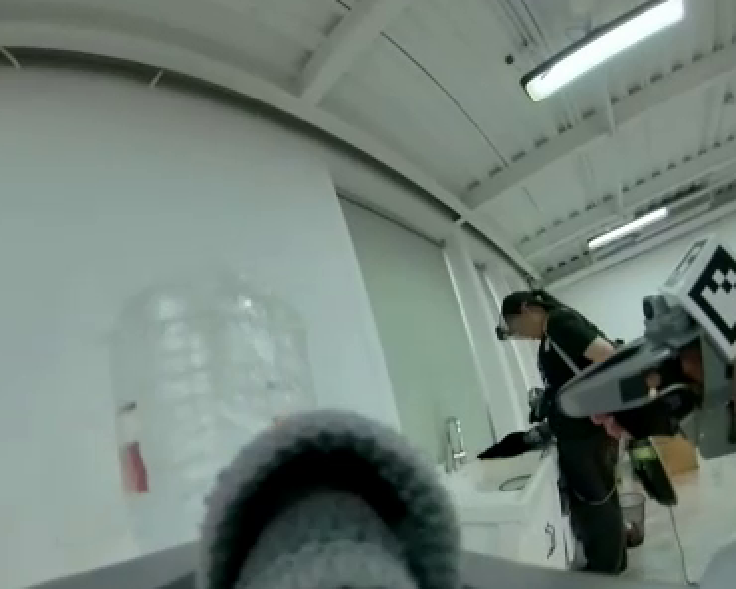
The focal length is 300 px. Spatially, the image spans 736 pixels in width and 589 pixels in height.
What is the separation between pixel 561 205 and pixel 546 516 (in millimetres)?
3552

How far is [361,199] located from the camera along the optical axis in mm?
2146

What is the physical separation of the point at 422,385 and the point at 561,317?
793mm

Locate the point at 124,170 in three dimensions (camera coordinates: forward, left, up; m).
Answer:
(0.826, 0.785, 0.478)

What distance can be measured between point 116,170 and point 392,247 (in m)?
1.71

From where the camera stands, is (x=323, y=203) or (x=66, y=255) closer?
(x=66, y=255)

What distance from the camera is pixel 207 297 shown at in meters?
0.34

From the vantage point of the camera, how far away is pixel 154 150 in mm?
954

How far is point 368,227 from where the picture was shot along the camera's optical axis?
82.07 inches

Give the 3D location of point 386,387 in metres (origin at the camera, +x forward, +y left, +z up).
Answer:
(1.214, -0.086, -0.380)

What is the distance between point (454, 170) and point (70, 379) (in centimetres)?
284.6

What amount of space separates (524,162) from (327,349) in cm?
253.7

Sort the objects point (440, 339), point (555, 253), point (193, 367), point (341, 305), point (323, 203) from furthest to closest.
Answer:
point (555, 253)
point (440, 339)
point (323, 203)
point (341, 305)
point (193, 367)

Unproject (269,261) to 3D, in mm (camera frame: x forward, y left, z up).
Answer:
(1076, 353, 129)

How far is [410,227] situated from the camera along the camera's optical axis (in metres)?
2.61

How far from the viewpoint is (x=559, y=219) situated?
3.68 metres

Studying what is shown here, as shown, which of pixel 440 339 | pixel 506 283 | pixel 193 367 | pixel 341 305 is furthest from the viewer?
pixel 506 283

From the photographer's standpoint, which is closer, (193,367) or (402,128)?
(193,367)

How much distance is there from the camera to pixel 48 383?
422 millimetres

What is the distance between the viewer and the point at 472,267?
9.034 feet

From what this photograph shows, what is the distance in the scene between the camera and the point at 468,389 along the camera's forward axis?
82.00 inches

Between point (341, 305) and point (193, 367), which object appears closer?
point (193, 367)

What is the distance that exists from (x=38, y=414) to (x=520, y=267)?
15.988ft
